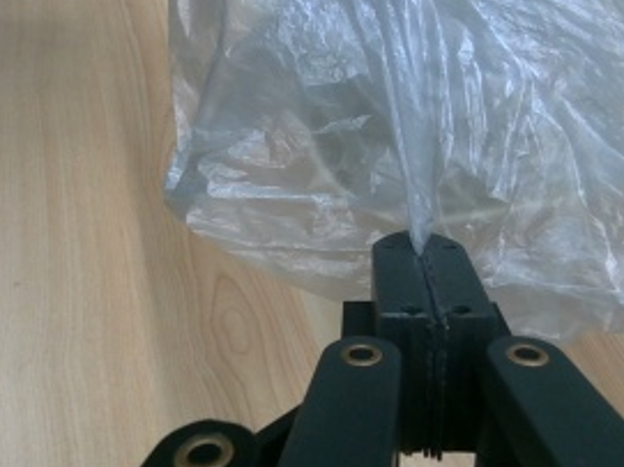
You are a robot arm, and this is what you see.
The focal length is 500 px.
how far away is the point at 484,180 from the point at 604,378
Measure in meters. 0.174
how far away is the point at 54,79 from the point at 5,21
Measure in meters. 0.073
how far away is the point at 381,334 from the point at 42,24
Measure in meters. 0.392
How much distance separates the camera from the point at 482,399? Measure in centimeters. 7.5
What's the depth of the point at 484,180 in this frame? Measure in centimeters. 13.0
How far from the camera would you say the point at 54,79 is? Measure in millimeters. 346
